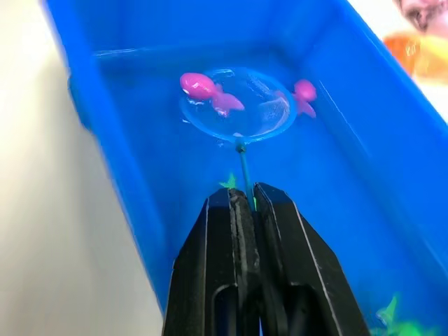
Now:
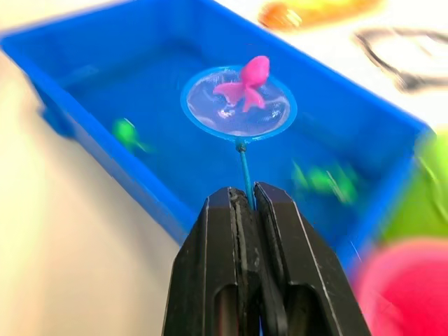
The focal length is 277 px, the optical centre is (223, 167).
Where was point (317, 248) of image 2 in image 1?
on the gripper
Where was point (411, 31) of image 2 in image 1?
out of view
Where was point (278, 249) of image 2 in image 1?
on the gripper
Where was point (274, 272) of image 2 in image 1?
on the gripper
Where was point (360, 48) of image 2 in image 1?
out of view
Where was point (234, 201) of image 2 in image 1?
on the gripper
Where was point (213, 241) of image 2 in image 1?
on the gripper
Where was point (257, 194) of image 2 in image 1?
on the gripper
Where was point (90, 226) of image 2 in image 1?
[68, 270]
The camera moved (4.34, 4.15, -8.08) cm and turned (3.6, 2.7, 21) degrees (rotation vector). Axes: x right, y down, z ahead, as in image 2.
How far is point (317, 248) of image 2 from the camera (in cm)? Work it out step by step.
In image 1: it moves with the camera, so can't triangulate
Depth ~ 6.1 cm
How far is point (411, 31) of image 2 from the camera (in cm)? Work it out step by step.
In image 1: out of view, so can't triangulate
Depth ~ 45.6 cm
